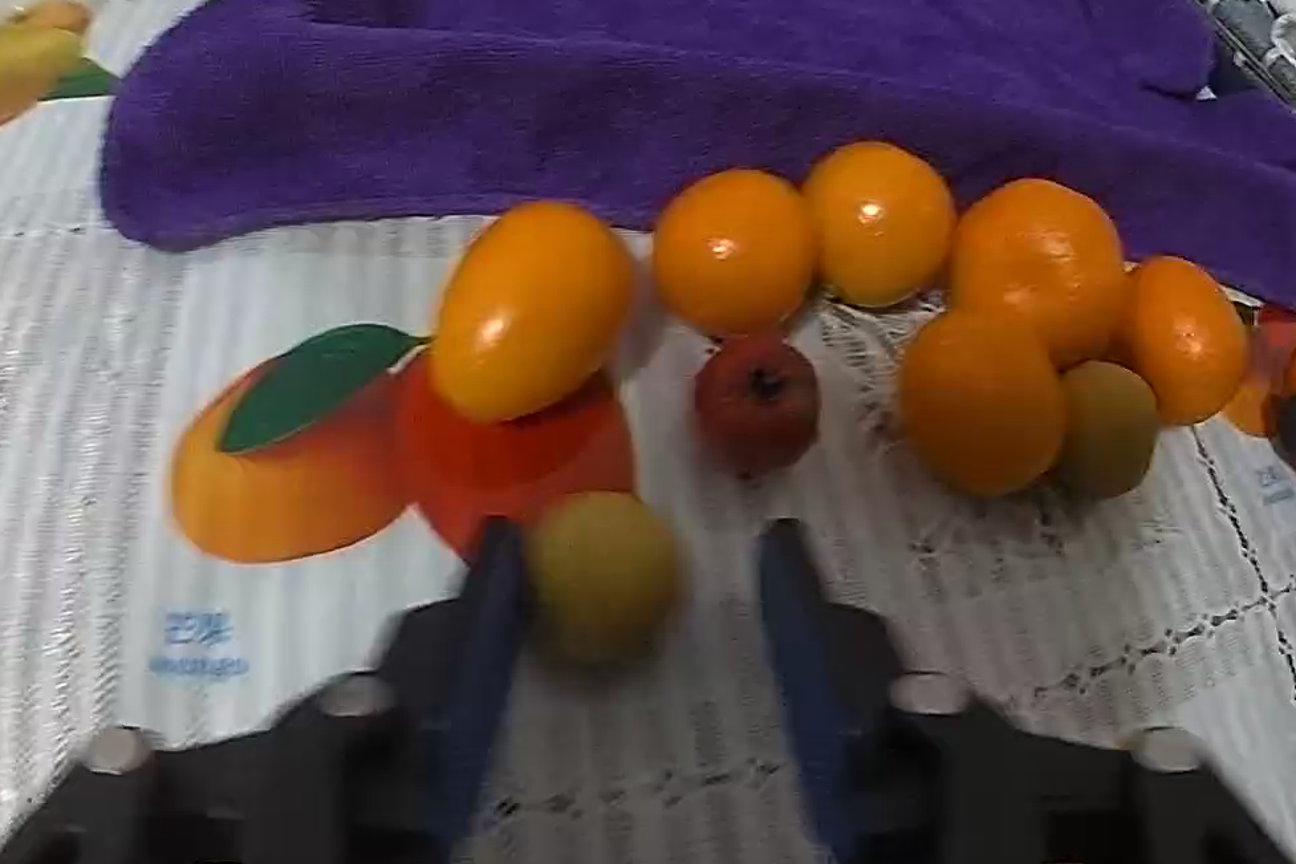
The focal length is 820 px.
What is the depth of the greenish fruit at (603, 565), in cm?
11.8
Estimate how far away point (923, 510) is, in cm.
14.6
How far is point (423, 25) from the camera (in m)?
0.201
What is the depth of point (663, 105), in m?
0.159
